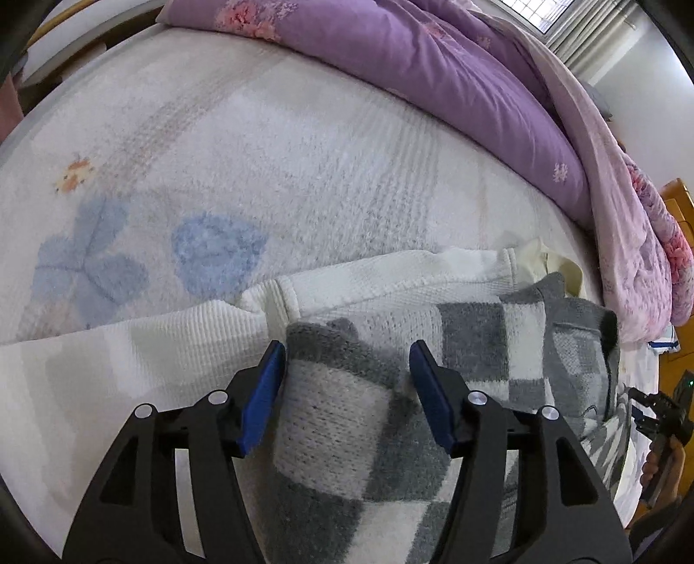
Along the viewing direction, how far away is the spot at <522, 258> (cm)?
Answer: 22.1
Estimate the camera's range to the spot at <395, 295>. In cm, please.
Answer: 15.4
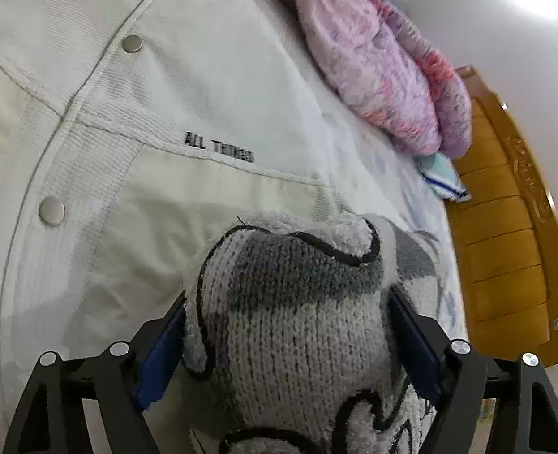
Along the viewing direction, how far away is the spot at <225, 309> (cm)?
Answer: 9.4
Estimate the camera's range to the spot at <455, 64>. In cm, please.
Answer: 141.0
